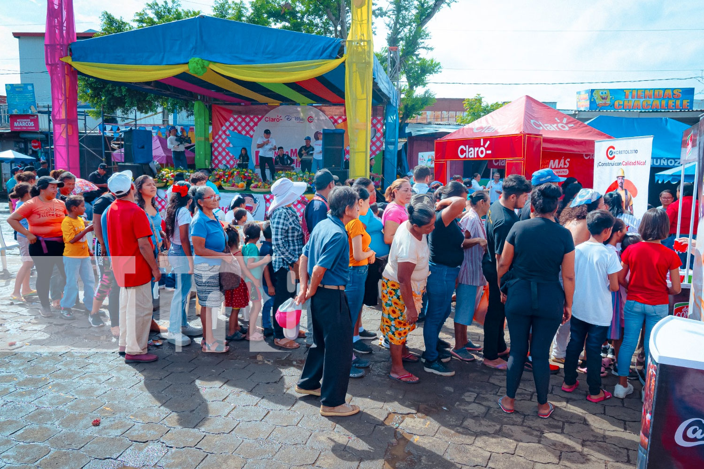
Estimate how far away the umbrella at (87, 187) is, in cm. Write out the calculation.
Endpoints: (74, 183), (99, 189)
Actual size ≈ 33.9 cm
Size in pixels = √((99 − 74)² + (189 − 183)²) = 26 px
Focal length ≈ 460 px
Distance = focal length × actual size ÷ size in pixels = 460 × 33.9 ÷ 26 = 599.8 cm
